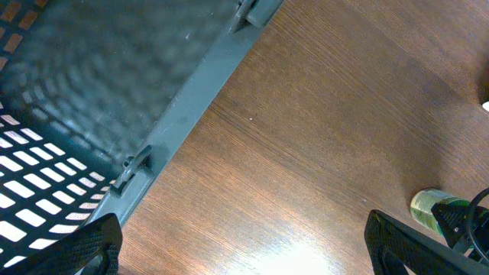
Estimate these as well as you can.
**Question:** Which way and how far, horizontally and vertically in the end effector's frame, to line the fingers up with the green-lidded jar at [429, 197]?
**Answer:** To line the gripper up with the green-lidded jar at [429, 197] in its own frame, it should move 12.1 inches to the right and 7.8 inches down.

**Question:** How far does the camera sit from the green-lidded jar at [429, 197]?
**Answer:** 16.2 inches from the camera.

